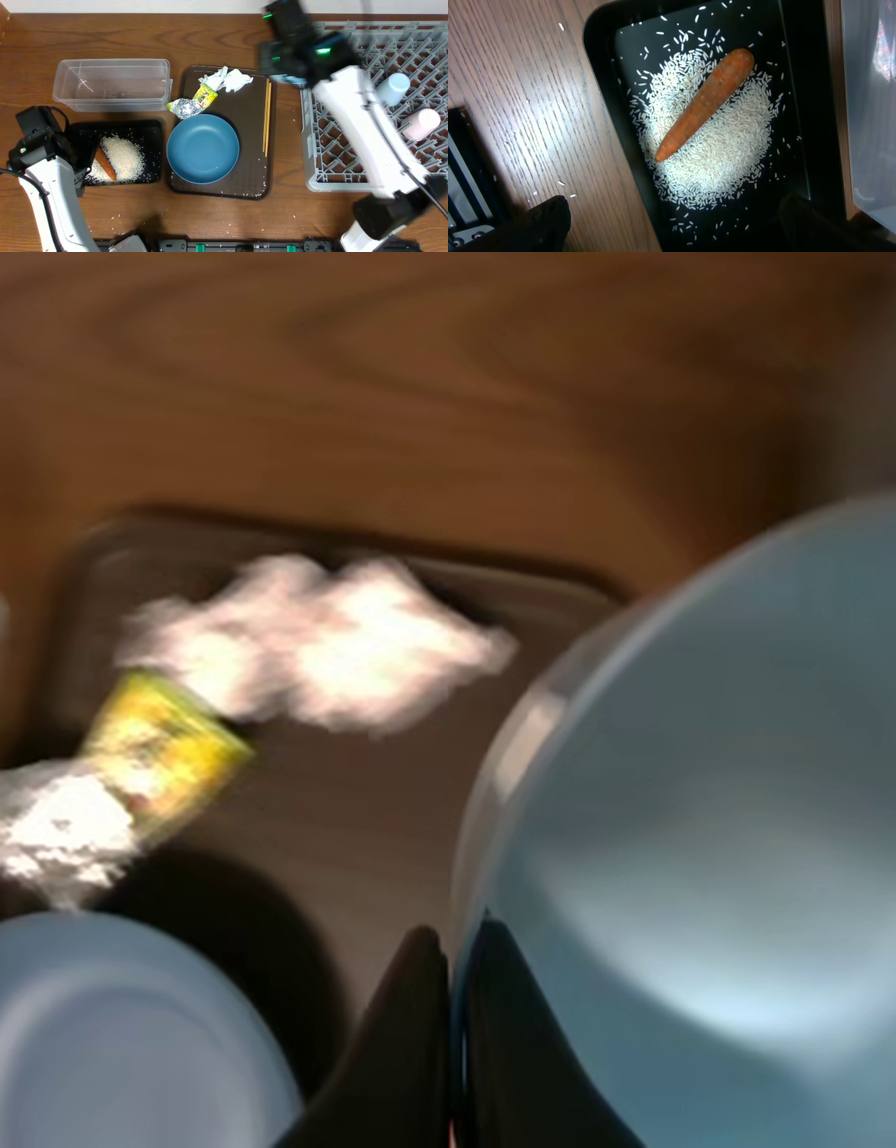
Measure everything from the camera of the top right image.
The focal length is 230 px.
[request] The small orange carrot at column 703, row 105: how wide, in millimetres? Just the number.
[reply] 23
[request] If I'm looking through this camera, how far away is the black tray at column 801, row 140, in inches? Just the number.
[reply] 9.7
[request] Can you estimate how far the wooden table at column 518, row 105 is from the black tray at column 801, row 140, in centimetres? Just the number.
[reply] 28.8
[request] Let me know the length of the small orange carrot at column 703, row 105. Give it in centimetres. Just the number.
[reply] 12.3
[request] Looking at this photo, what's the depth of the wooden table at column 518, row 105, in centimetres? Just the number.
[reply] 20.9
